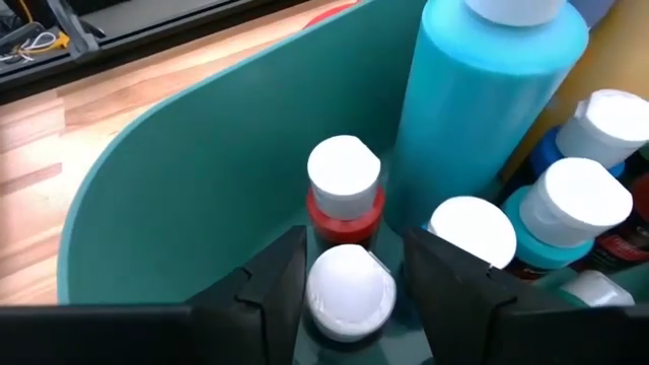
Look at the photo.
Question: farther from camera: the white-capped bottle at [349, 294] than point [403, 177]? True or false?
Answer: false

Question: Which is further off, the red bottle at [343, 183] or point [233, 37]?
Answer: point [233, 37]

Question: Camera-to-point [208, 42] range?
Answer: 12.3 inches

